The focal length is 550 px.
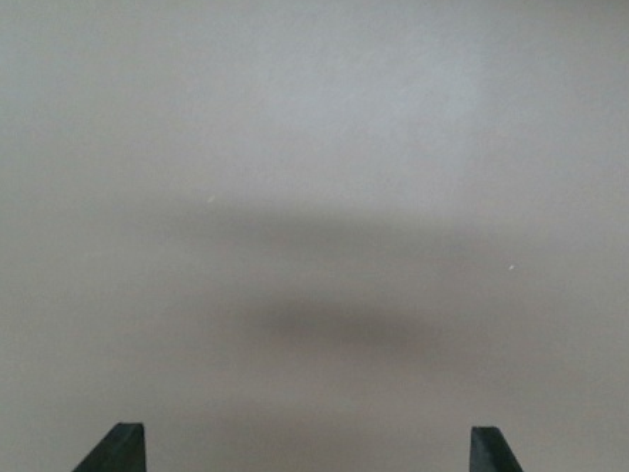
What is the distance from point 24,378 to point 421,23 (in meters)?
0.491

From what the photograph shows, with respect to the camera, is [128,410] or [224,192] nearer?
[224,192]

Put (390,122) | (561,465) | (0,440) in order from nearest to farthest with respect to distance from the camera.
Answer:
(390,122) → (561,465) → (0,440)

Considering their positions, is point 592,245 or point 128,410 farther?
point 128,410

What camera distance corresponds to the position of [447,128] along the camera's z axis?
1.540ft

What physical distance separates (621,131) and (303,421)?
0.386 meters

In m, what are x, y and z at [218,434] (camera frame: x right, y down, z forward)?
(-0.091, 0.189, 0.531)

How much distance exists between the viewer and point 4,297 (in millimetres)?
529

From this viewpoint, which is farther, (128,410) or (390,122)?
(128,410)

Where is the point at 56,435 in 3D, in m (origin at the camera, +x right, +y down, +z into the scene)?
(-0.249, 0.193, 0.546)

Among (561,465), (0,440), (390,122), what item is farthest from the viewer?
(0,440)

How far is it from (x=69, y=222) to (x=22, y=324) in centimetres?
11.1

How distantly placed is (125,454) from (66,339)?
434mm

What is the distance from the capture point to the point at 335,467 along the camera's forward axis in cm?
52.6

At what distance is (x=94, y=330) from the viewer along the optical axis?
0.526 meters

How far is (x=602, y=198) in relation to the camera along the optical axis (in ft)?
1.530

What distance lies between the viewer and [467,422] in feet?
1.668

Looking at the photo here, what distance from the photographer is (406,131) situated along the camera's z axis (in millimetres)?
473

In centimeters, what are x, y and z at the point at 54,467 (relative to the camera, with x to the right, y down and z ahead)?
(-25.3, 22.6, 55.1)

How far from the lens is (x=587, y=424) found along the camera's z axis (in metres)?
0.498

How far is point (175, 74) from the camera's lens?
48.3 cm

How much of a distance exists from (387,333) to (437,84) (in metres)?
0.225

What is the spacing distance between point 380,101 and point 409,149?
4.8cm
